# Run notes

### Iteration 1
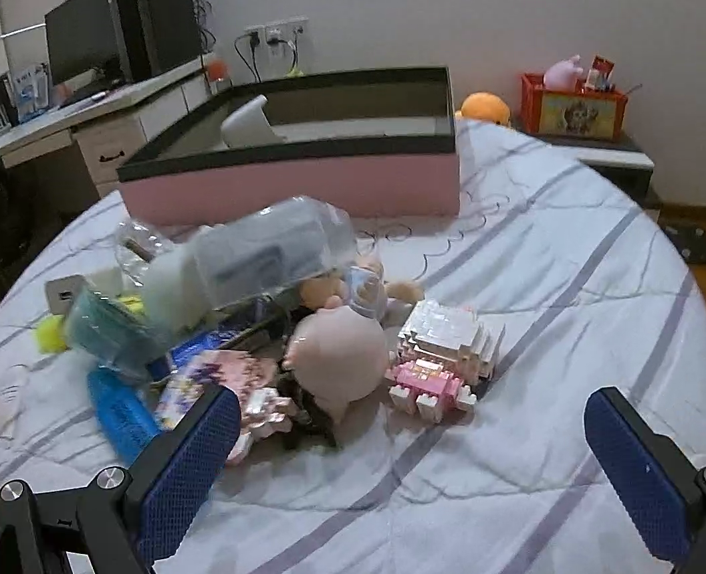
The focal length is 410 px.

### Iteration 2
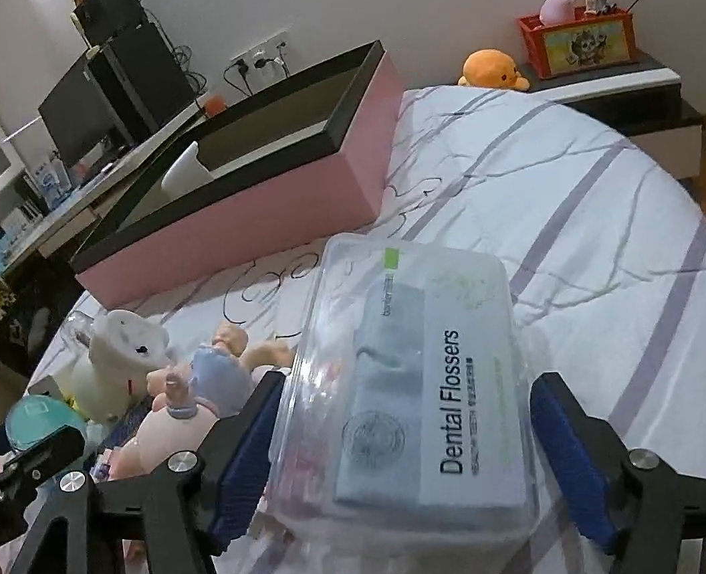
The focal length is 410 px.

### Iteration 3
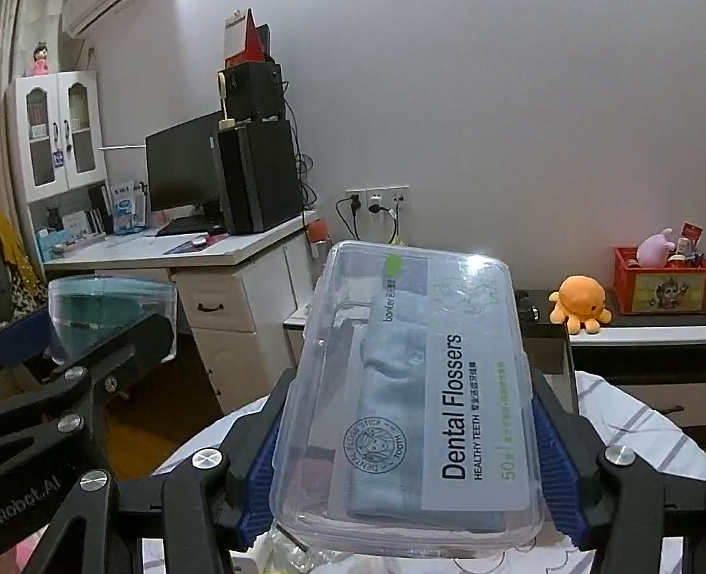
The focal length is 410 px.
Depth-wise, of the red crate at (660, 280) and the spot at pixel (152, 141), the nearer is the red crate at (660, 280).
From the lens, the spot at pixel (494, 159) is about 1.257 m away.
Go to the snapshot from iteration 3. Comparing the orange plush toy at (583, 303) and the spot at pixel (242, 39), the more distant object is the spot at pixel (242, 39).
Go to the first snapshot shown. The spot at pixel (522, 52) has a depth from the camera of 1.117 m.
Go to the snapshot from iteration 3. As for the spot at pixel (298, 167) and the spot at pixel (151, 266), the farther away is the spot at pixel (298, 167).
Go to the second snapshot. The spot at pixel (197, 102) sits 1.290 m from the camera.
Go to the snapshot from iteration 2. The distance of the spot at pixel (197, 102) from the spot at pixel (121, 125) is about 0.292 m.
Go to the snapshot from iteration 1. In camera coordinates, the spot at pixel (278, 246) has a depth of 0.165 m.
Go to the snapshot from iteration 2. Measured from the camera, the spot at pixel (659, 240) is 0.122 m away.
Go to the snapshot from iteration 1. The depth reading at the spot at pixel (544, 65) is 1.126 m.
